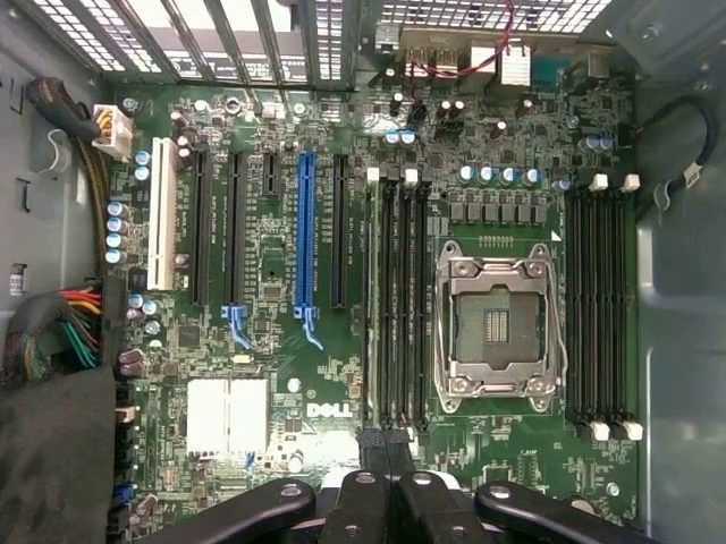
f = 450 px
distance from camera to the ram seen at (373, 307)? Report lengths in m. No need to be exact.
Approx. 0.27 m.

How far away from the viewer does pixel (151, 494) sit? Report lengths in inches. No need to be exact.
Approx. 10 in.

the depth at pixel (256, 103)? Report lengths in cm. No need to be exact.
Approx. 27 cm.

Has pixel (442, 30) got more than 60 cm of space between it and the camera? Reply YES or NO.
NO.

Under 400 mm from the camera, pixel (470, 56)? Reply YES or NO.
YES.

